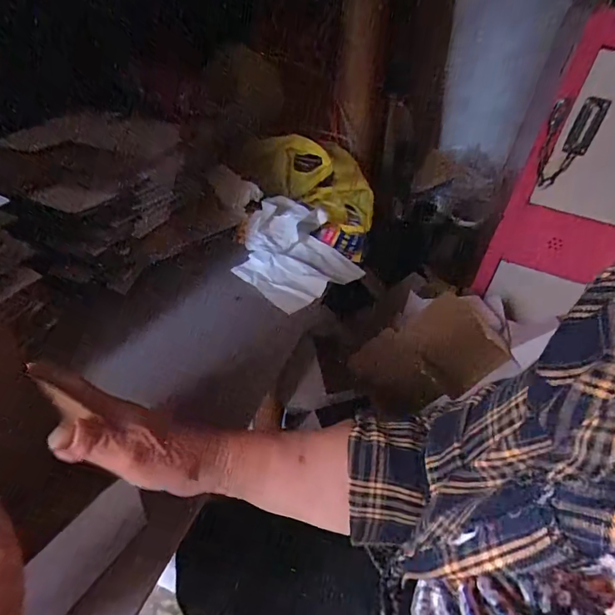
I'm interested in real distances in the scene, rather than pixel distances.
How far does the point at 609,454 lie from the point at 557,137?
2.552 ft

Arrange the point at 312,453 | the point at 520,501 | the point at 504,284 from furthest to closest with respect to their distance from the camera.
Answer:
the point at 504,284
the point at 312,453
the point at 520,501

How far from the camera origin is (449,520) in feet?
0.683

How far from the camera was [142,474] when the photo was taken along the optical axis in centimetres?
27.0

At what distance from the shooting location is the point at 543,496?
170 millimetres

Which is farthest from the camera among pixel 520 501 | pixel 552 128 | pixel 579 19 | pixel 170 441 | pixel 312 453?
pixel 552 128

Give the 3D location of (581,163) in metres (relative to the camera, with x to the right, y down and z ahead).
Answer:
(0.505, -0.265, 0.792)

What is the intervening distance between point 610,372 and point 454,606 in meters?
0.123

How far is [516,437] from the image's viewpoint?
200 mm

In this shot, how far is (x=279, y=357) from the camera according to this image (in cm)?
79.8

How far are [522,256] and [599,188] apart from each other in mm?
188

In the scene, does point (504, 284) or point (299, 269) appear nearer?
point (299, 269)

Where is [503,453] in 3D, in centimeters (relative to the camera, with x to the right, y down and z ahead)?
(9.5, 7.1, 20.7)

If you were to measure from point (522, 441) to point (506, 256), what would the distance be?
781 mm

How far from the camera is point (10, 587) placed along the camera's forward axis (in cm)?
20.4

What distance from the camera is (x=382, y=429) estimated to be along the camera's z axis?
333 millimetres

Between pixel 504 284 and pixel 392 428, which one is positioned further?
pixel 504 284

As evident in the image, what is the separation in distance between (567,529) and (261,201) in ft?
2.154

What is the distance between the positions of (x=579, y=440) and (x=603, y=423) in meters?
0.012

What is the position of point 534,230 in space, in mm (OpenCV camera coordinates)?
(449, -152, 849)

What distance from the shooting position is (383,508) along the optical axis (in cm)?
30.8

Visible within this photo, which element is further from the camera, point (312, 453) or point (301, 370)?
point (301, 370)

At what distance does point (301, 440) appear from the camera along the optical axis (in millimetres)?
322
